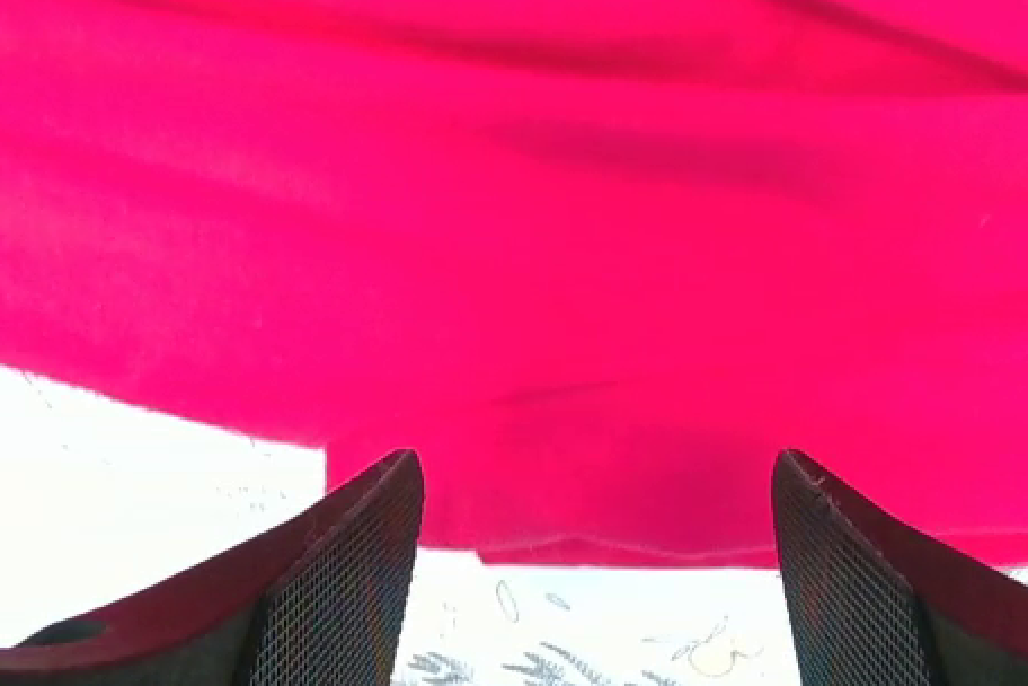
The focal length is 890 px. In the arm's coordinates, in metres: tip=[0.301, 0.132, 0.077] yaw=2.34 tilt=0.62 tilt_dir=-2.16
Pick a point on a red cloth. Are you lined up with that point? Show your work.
Red cloth: at (594, 154)
Where the gripper would land if lowered straight down: (635, 374)
Error right in the image: about -0.009 m
Error up in the image: about 0.050 m
Image right, in the arm's axes = (cos(yaw), sin(yaw)) = (cos(2.34), sin(2.34)) = (-0.696, 0.718)
Image up, in the arm's axes = (-sin(yaw), cos(yaw)) = (-0.718, -0.696)
Move = error right * image right + error up * image up = -0.009 * (-0.696, 0.718) + 0.050 * (-0.718, -0.696) = (-0.030, -0.041) m
Goal = tip + move = (0.301, 0.132) + (-0.030, -0.041) = (0.271, 0.091) m
Length of the move = sqrt((-0.030)^2 + (-0.041)^2) = 0.051 m
Lined up (within 0.02 m)? 0.051 >= 0.02, so no
